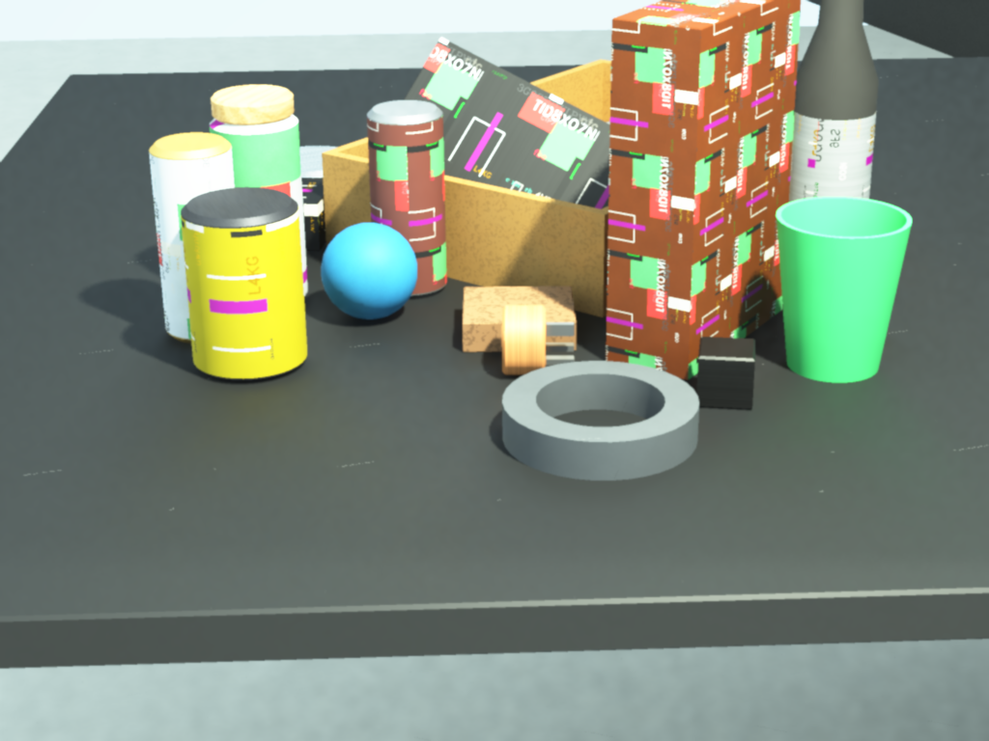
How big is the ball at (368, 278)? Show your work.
Physical size ≈ 6.5 cm
Opposite edges: (368, 223), (368, 318)
Size in the image = 318 - 223 = 95 px
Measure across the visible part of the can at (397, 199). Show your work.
Physical size ≈ 5.2 cm
Opposite edges: (370, 200), (444, 198)
Size in the image = √((444 - 370)² + (200 - 198)²) = 74 px
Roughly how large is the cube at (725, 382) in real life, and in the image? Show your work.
Physical size ≈ 4.4 cm
Opposite edges: (724, 407), (727, 338)
Size in the image = √((727 - 724)² + (407 - 338)²) = 69 px
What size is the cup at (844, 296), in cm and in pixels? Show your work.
Physical size ≈ 12.2 cm
Opposite edges: (844, 197), (844, 381)
Size in the image = 381 - 197 = 184 px
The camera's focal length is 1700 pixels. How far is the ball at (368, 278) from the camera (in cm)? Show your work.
Depth = focal length · physical size / size in the image = 1700 · 6.5 / 95 = 116.3 cm
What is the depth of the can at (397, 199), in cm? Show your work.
Depth = focal length · physical size / size in the image = 1700 · 5.2 / 74 = 119.5 cm
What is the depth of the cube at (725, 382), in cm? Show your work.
Depth = focal length · physical size / size in the image = 1700 · 4.4 / 69 = 108.4 cm
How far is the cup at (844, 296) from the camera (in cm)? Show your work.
Depth = focal length · physical size / size in the image = 1700 · 12.2 / 184 = 112.7 cm
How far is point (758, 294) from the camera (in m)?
1.15
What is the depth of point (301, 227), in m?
1.19
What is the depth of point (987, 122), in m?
1.64
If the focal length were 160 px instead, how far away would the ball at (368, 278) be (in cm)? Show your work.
Depth = focal length · physical size / size in the image = 160 · 6.5 / 95 = 10.9 cm
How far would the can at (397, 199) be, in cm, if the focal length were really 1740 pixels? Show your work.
Depth = focal length · physical size / size in the image = 1740 · 5.2 / 74 = 122.3 cm
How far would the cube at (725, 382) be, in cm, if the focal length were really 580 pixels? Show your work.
Depth = focal length · physical size / size in the image = 580 · 4.4 / 69 = 37.0 cm
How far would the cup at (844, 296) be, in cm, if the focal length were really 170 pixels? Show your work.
Depth = focal length · physical size / size in the image = 170 · 12.2 / 184 = 11.3 cm
